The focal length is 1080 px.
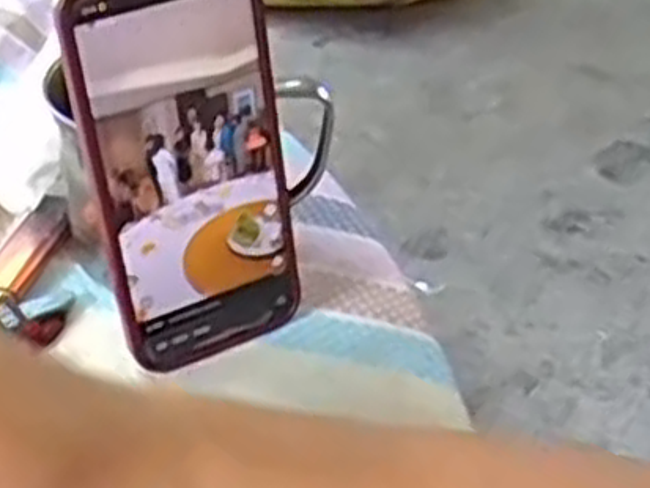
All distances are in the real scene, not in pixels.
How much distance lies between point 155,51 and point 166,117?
0.025 meters

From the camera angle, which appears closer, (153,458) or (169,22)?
(153,458)

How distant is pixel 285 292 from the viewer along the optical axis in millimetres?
455

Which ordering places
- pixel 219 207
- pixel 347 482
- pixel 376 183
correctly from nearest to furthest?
pixel 347 482 < pixel 219 207 < pixel 376 183

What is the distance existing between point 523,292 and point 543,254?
4.73 inches

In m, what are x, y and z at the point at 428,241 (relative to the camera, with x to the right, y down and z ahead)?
(0.174, -0.004, 1.841)

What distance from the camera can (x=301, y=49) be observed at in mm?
2306

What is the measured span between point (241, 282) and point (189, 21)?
11.2 cm

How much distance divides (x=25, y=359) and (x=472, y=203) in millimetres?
1685

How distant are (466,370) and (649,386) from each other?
0.252 m

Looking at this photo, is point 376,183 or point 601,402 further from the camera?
point 376,183

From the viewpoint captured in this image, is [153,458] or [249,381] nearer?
[153,458]

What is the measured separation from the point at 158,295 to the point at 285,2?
203.3cm

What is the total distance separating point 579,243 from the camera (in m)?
1.828

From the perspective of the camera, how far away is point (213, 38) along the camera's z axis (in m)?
0.393

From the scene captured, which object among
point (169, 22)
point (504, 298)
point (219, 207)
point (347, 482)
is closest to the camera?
point (347, 482)

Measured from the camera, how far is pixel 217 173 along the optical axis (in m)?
0.416

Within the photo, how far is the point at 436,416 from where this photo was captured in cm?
43.5

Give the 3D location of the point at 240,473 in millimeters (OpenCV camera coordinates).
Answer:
(-23, 62, 294)

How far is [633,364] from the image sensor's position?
62.58 inches

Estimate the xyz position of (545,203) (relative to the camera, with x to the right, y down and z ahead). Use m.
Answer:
(0.381, -0.070, 1.907)

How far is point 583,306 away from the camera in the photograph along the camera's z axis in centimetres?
169.4

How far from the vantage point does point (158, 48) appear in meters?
0.384
